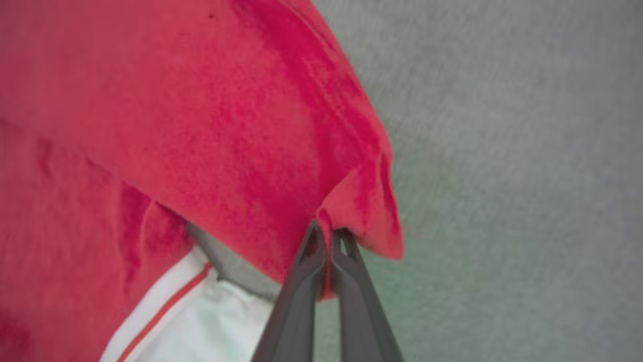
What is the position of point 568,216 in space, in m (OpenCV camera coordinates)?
(0.183, 0.027, 0.176)

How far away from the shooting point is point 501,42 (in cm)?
16.9

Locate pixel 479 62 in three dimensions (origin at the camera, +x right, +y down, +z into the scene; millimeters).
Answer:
(111, -81, 169)

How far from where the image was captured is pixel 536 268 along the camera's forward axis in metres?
0.174

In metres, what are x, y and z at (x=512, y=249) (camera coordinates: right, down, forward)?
(0.136, 0.049, 0.171)

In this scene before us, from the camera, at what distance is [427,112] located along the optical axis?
0.163 meters

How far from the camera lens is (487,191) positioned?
0.168 m

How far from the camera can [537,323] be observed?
174 mm

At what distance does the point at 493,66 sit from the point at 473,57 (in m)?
0.016

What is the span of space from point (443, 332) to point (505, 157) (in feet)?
0.420

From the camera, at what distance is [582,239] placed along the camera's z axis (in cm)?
17.7

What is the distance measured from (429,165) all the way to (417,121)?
0.097ft

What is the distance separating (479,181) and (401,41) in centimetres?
10.7

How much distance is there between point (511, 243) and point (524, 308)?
0.050 metres

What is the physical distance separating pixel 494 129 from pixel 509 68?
46 millimetres

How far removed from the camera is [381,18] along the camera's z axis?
6.42 inches

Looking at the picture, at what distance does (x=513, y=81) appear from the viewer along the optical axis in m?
0.171

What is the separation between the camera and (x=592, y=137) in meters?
0.175
